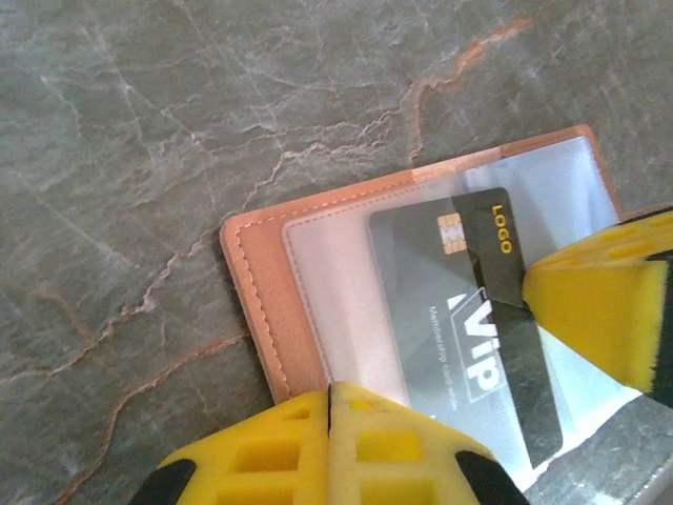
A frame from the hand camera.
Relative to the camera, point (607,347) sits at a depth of 11 cm.
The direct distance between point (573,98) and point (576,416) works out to 13 cm.
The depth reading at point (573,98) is 17 cm.
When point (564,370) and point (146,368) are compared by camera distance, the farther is point (564,370).
